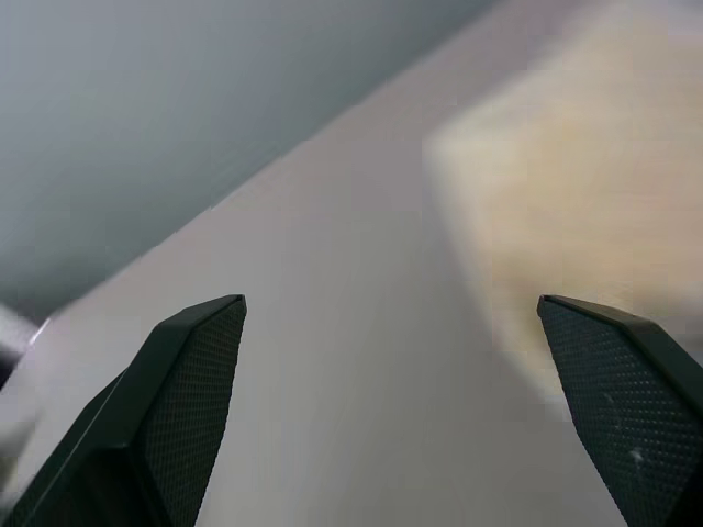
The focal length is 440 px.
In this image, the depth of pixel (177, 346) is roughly 7.0cm.
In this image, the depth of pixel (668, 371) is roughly 6.4cm.
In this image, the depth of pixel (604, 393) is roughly 7.8cm.
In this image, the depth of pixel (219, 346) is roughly 8.6cm.
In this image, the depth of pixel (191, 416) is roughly 7.0cm.
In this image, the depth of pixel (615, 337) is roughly 7.4cm.
